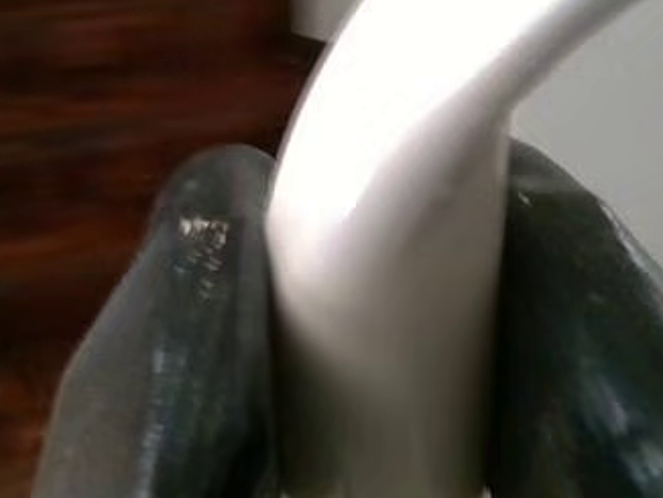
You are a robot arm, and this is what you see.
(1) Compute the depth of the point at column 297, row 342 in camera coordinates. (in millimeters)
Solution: 69 mm.
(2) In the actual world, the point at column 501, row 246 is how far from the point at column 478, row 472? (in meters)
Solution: 0.021 m.
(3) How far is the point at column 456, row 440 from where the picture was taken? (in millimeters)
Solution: 74 mm.
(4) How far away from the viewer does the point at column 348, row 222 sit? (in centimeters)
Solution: 6.2 cm.
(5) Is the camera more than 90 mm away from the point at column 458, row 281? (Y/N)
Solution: N.
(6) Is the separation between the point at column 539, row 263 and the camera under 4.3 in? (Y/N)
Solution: Y.
